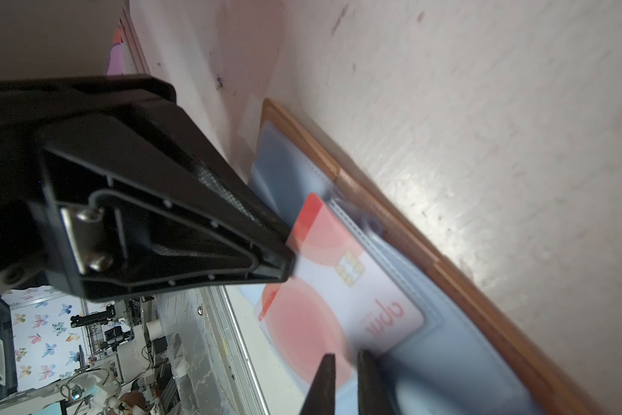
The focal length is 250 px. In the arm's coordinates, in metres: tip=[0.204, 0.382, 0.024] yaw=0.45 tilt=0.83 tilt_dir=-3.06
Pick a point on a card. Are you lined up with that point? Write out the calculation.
Card: pixel (352, 295)
Spot straight below the gripper: (350, 362)
Offset right in the picture ≈ 0.002 m
Offset up in the picture ≈ 0.027 m
Picture right, in the arm's axes = (cos(yaw), sin(yaw)) = (cos(0.45), sin(0.45)) = (0.900, 0.435)
Picture up, in the arm's axes = (-sin(yaw), cos(yaw)) = (-0.435, 0.900)
Move = offset right × picture right + offset up × picture up = 0.002 × (0.900, 0.435) + 0.027 × (-0.435, 0.900) = (-0.010, 0.025) m
New position = tip + move = (0.204, 0.382) + (-0.010, 0.025) = (0.194, 0.407) m
Length of the move = √((-0.010)² + 0.025²) = 0.027 m
Lined up (within 0.02 m)? 0.027 ≥ 0.02, so no
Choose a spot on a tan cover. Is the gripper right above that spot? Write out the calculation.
Tan cover: pixel (469, 286)
Spot straight below the gripper: (350, 362)
Offset right in the picture ≈ 0.037 m
Offset up in the picture ≈ 0.039 m
Picture right, in the arm's axes = (cos(yaw), sin(yaw)) = (cos(0.45), sin(0.45)) = (0.900, 0.435)
Picture up, in the arm's axes = (-sin(yaw), cos(yaw)) = (-0.435, 0.900)
Move = offset right × picture right + offset up × picture up = 0.037 × (0.900, 0.435) + 0.039 × (-0.435, 0.900) = (0.016, 0.051) m
New position = tip + move = (0.204, 0.382) + (0.016, 0.051) = (0.220, 0.433) m
Length of the move = √(0.016² + 0.051²) = 0.053 m
Lined up (within 0.02 m)? 0.053 ≥ 0.02, so no
